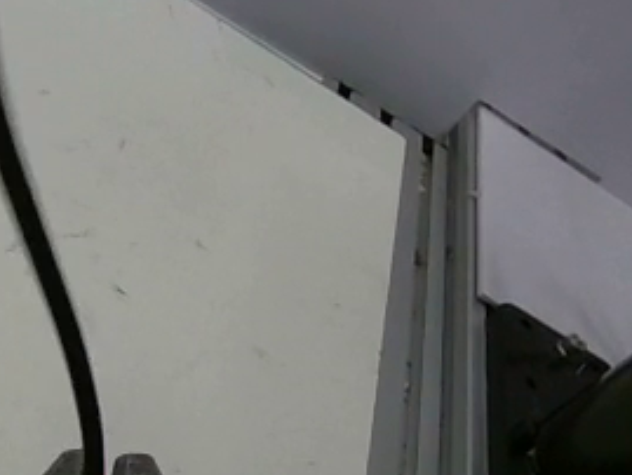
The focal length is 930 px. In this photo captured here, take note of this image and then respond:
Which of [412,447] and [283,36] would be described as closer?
[412,447]

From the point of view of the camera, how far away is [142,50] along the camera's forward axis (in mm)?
433

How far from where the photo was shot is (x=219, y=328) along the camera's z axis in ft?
1.084

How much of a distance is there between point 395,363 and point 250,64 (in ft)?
0.595

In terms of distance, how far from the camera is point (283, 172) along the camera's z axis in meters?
0.430

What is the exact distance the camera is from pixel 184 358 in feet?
1.013

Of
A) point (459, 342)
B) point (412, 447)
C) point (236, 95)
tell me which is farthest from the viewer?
point (236, 95)

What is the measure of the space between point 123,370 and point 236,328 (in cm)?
5.8

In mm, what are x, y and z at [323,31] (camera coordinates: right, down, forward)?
(2, -120, 577)

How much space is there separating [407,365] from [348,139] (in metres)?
0.138

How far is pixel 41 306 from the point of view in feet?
0.941

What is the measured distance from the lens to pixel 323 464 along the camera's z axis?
0.313 m

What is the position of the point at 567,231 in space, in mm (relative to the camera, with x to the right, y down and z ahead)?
(138, -1, 557)

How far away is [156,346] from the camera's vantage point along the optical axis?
30.4 cm

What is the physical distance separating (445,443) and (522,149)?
0.873 feet

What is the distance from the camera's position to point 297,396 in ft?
1.083

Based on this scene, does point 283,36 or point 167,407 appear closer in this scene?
point 167,407

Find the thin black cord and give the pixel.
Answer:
[19,196]
